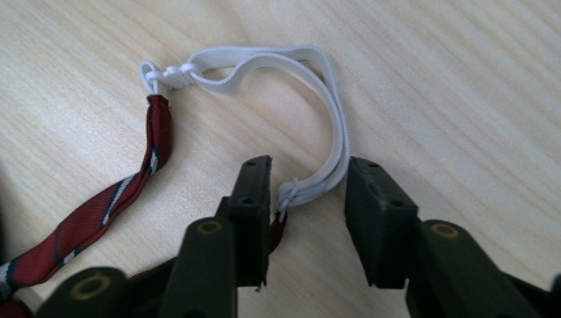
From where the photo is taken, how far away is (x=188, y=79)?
0.365 ft

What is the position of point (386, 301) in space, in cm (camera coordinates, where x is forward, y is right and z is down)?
(11.8, 4.2, 5.7)

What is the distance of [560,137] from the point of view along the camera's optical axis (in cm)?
11.5

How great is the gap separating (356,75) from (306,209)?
56 millimetres

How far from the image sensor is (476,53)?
4.45 inches

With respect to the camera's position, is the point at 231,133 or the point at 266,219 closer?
the point at 266,219

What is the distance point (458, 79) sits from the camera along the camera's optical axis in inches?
4.48

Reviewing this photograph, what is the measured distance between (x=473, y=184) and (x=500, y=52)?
0.052 m

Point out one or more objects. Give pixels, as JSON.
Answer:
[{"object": "white elastic band", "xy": [332, 97]}]

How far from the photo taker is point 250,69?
113mm

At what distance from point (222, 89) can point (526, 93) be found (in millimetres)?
117

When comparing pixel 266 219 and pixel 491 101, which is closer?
pixel 266 219

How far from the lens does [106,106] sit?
114 mm

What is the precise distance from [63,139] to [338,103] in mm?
109

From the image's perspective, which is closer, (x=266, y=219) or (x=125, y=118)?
(x=266, y=219)

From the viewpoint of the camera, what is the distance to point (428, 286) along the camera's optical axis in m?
0.061

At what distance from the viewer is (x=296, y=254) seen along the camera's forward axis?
0.384ft

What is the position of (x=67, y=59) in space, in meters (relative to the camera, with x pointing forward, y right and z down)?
(0.113, -0.083, -0.039)
